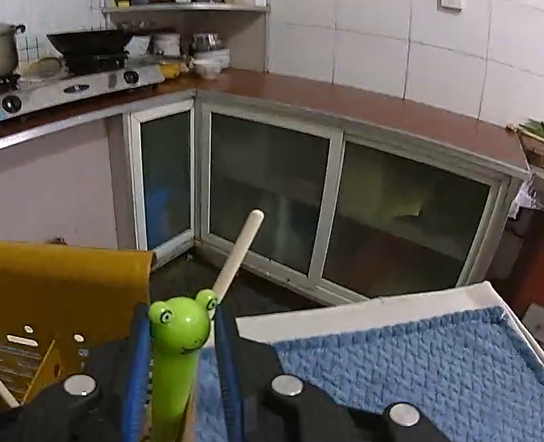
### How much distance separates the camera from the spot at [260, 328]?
The spot at [260, 328] sits about 0.36 m away.

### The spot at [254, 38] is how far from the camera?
I'd say 1.73 m.

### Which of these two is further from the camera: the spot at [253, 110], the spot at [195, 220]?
the spot at [195, 220]

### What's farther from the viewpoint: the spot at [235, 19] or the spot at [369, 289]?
It would be the spot at [235, 19].

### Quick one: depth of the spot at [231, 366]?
It's roughly 0.09 m from the lens.

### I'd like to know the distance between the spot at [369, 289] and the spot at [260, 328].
I get 1.02 m.

